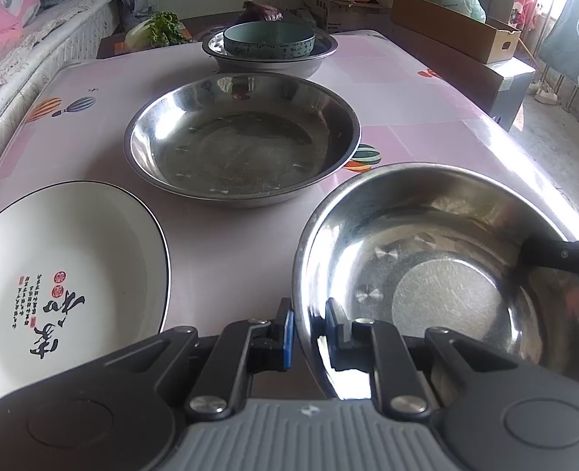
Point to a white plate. 51,280
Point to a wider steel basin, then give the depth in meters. 242,139, 0.30 meters
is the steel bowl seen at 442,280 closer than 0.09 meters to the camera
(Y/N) N
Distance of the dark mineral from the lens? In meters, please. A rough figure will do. Dark mineral not visible
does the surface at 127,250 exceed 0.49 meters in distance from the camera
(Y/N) N
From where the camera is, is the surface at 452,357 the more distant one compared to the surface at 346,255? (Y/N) N
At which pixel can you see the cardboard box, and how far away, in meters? 456,25, 0.79 meters
